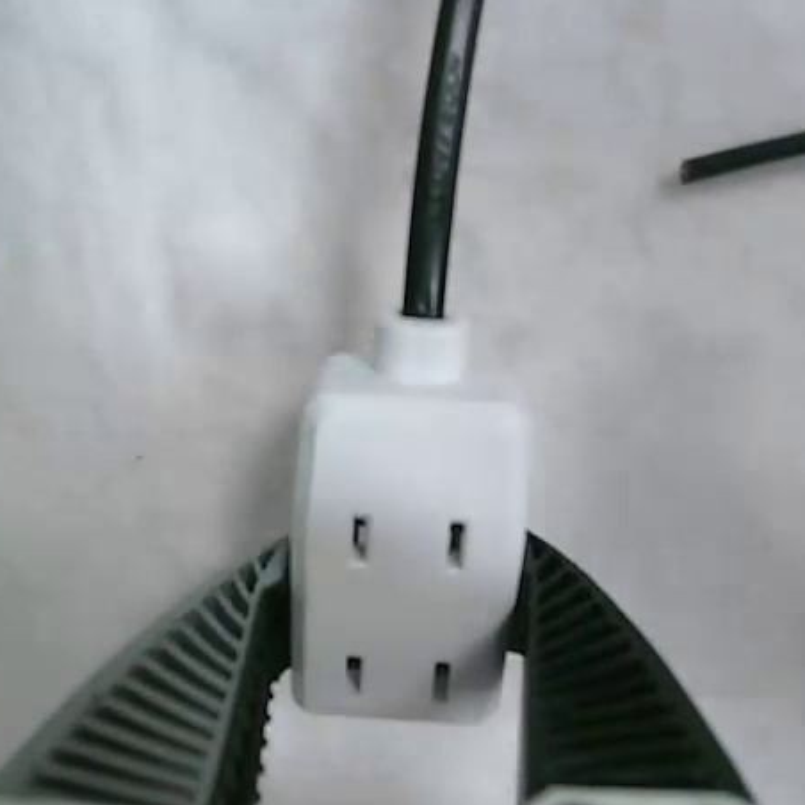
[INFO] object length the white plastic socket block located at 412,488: 51 mm
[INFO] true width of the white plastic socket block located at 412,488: 28 mm
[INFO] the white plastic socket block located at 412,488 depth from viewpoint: 97 mm
